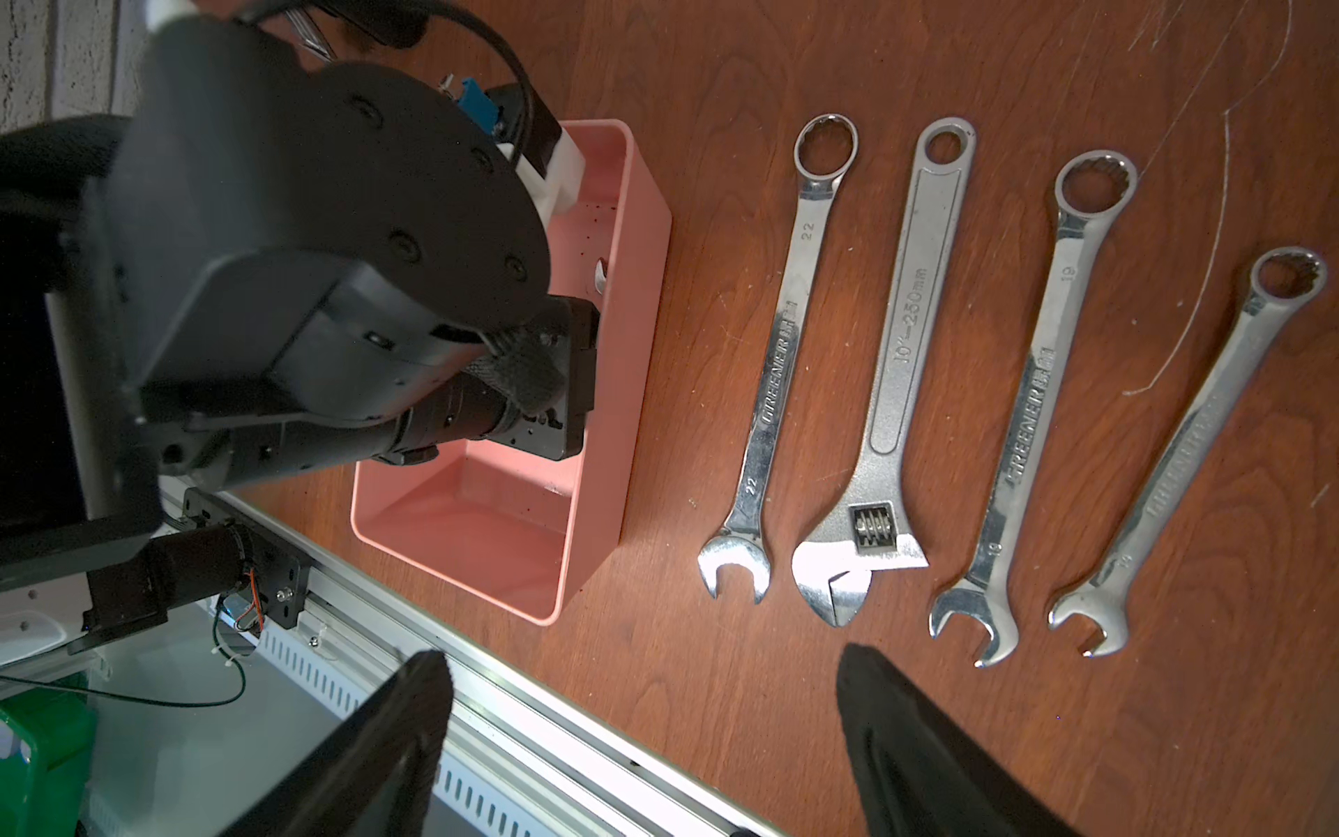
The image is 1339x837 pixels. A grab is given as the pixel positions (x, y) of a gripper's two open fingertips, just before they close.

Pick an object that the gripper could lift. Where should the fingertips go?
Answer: [[850, 376], [942, 400]]

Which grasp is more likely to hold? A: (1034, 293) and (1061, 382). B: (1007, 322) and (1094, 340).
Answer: B

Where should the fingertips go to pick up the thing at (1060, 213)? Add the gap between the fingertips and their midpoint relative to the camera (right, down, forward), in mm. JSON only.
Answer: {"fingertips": [[971, 382], [1100, 423]], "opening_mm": 55, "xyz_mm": [182, -6, 225]}

